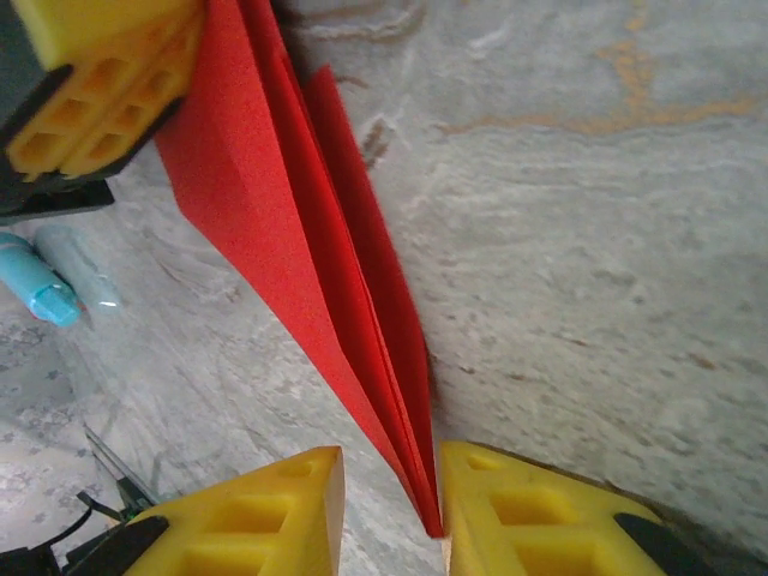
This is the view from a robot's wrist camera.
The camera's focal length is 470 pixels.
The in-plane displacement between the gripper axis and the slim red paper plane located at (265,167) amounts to 0.029 metres left and 0.051 metres up.
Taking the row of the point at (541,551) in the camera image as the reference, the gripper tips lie above it.
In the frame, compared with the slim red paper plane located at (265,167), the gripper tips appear lower.
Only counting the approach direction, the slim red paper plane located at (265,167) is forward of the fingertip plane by 0.042 metres.
